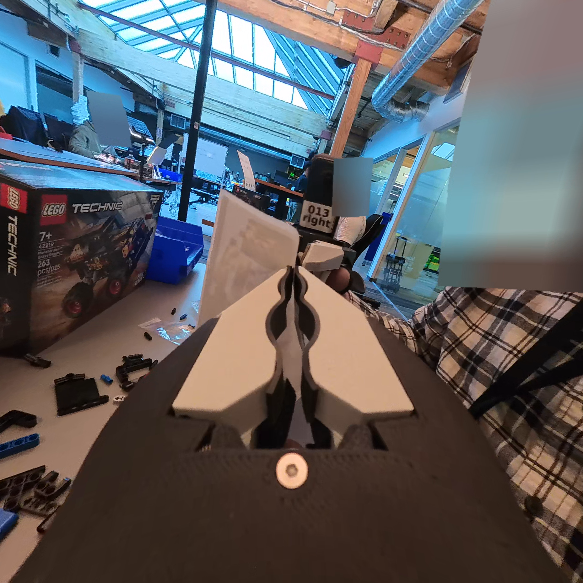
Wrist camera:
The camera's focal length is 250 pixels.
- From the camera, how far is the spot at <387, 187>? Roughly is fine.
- Approximately 489cm.
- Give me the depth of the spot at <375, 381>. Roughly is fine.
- I'd say 7cm.
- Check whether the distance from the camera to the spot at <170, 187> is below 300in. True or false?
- true
